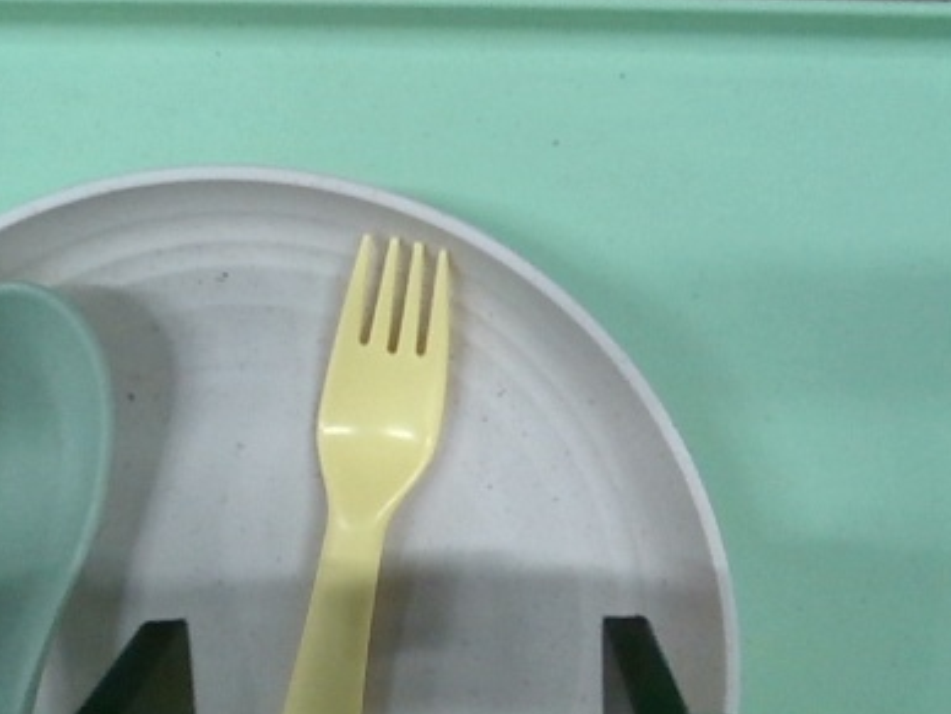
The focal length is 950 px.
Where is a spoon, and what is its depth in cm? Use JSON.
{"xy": [20, 376], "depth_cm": 19.3}
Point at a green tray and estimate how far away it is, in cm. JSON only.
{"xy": [908, 253], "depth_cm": 20.9}
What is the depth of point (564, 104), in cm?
20.7
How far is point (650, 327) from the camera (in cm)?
20.8
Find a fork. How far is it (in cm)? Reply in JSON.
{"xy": [386, 388], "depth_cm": 19.4}
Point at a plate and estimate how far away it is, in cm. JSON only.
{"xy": [560, 514], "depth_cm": 20.6}
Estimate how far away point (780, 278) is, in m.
0.209
